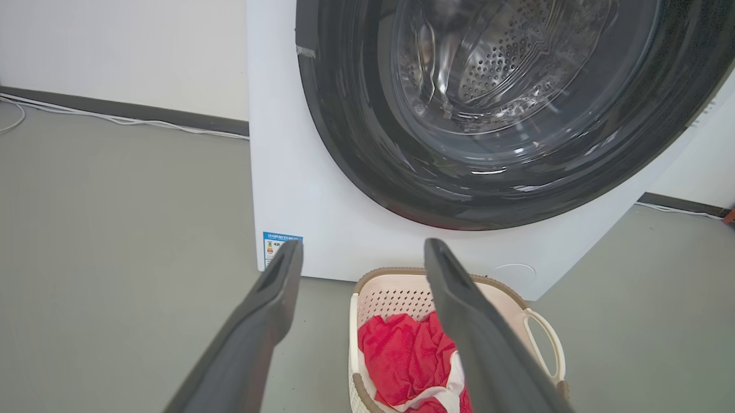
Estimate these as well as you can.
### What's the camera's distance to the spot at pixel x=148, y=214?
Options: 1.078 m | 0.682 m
0.682 m

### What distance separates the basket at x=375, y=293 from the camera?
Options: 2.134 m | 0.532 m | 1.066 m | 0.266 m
0.532 m

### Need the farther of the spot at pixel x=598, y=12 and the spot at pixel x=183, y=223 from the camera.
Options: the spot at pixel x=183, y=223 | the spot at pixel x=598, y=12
the spot at pixel x=183, y=223

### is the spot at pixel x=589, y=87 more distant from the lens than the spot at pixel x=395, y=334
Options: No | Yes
No

